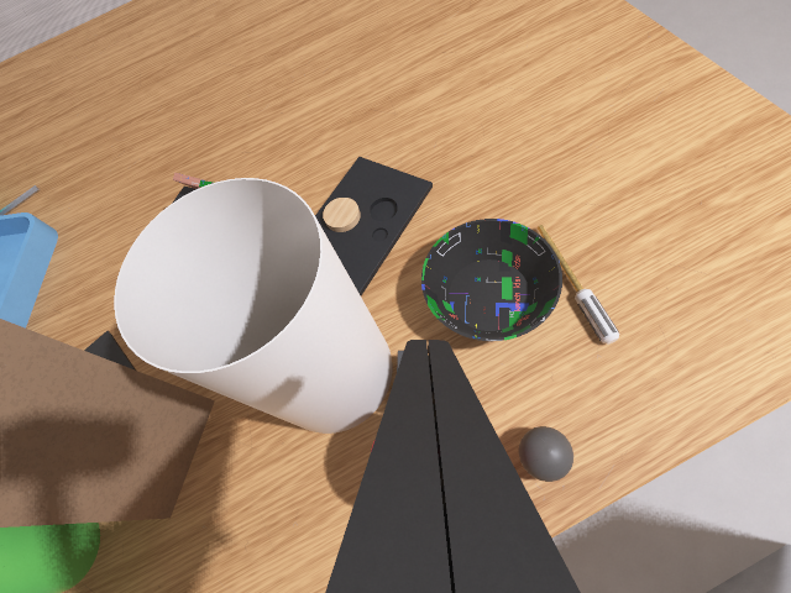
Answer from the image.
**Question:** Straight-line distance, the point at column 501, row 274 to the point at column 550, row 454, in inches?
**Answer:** 7

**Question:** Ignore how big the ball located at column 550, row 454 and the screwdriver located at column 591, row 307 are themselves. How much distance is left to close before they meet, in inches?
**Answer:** 4

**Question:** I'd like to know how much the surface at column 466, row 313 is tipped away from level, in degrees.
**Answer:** 1

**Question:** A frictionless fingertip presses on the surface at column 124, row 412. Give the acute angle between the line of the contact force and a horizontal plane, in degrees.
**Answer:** 0

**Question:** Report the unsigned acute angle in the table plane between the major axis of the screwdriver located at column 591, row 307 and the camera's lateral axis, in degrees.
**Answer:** 71

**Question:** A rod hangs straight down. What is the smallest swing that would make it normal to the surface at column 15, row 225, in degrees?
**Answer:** 90

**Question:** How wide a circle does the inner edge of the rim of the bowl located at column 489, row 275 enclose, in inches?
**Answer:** 5

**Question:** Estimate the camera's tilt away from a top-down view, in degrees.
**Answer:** 27

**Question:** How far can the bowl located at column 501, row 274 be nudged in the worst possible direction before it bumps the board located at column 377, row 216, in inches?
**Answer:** 3

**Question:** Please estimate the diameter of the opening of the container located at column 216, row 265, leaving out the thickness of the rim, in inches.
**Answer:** 5

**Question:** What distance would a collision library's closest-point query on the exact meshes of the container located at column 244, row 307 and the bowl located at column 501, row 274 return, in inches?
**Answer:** 2

